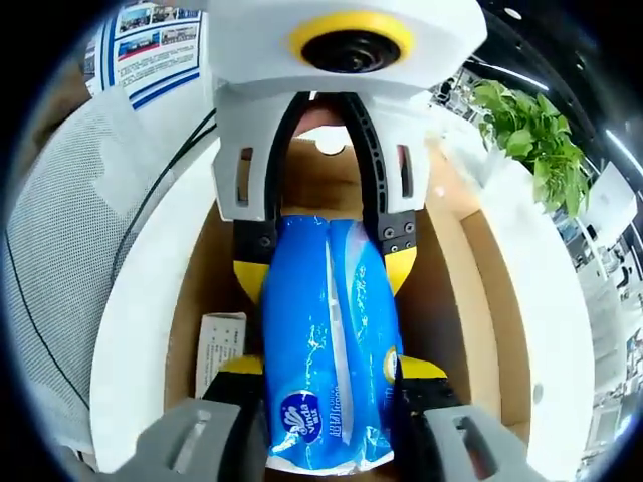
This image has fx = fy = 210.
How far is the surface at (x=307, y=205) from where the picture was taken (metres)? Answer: The surface at (x=307, y=205) sits about 0.244 metres away.
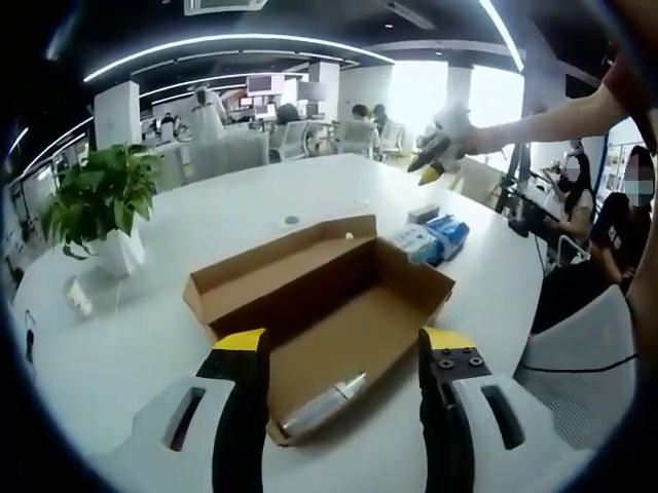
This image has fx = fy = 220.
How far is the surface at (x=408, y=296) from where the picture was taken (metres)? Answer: The surface at (x=408, y=296) sits about 0.344 metres away.
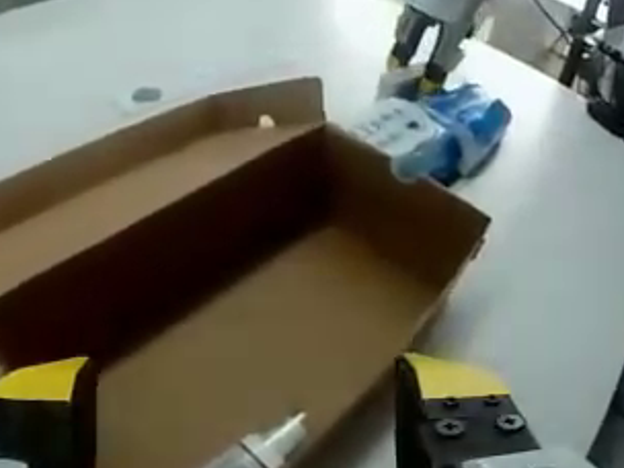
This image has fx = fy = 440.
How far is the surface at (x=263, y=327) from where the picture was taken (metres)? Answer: The surface at (x=263, y=327) sits about 0.299 metres away.
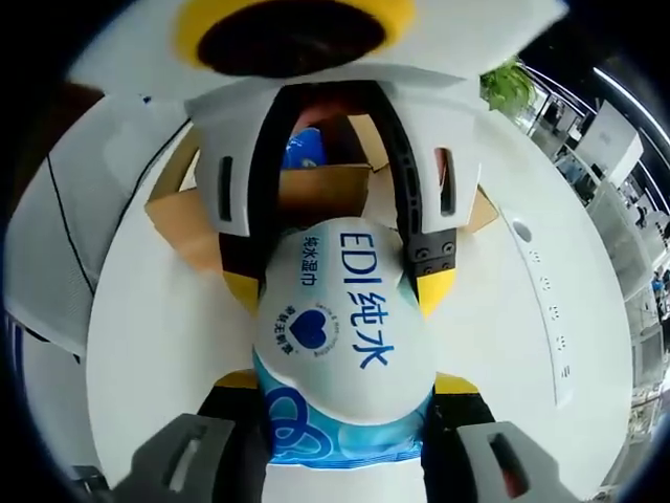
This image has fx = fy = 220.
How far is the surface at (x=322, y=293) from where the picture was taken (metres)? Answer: The surface at (x=322, y=293) sits about 0.088 metres away.
